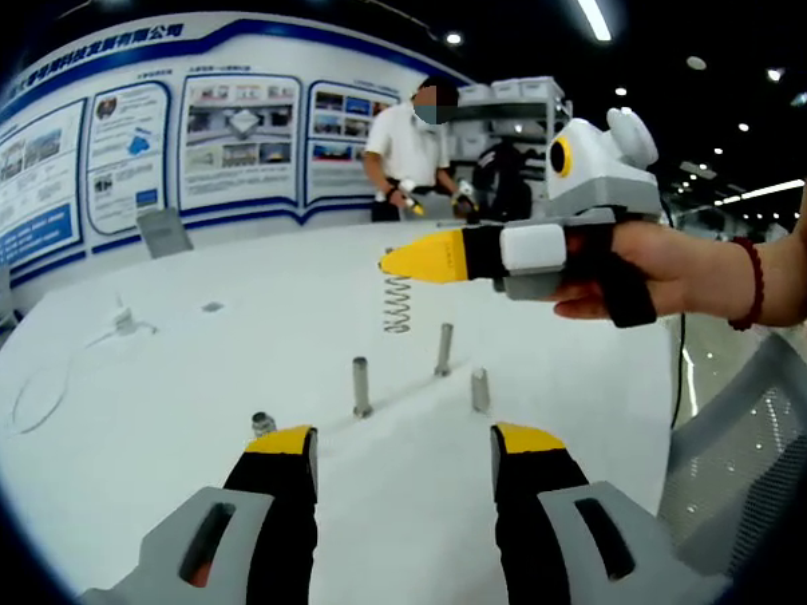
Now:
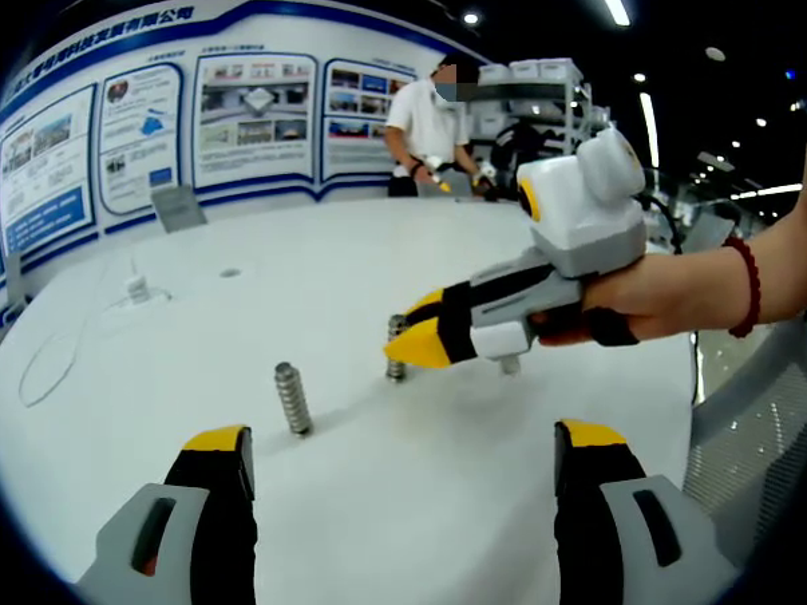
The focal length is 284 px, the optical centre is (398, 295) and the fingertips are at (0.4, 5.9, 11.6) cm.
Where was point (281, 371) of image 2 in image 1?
[258, 421]
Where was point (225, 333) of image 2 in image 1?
[208, 371]
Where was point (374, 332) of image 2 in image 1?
[344, 369]
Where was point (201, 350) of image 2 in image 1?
[186, 387]
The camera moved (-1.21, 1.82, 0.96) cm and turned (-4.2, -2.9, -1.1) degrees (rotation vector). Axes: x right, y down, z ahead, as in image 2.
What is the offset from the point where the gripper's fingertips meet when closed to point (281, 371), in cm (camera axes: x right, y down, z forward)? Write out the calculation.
Match in image 1: (258, 421)
Lens distortion: too large to triangulate
Estimated depth ≈ 14.6 cm
Right of the camera ≈ -6.6 cm
Down from the camera ≈ 4.3 cm
Offset = (right, down, depth) - fingertips = (-6.6, 4.3, 14.6) - (0.4, 5.9, 11.6) = (-7.0, -1.6, 3.0) cm
Between the fingers? no
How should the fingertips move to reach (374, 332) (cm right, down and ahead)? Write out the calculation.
Match in image 1: (344, 369)
Lens distortion: too large to triangulate
Estimated depth ≈ 28.7 cm
Right of the camera = (x - centre x) × depth / focal length = (374 - 398) × 28.7 / 284 = -2.4 cm
Down from the camera = (y - centre y) × depth / focal length = (332 - 295) × 28.7 / 284 = 3.7 cm
Offset = (right, down, depth) - fingertips = (-2.4, 3.7, 28.7) - (0.4, 5.9, 11.6) = (-2.8, -2.2, 17.1) cm
Between the fingers? no
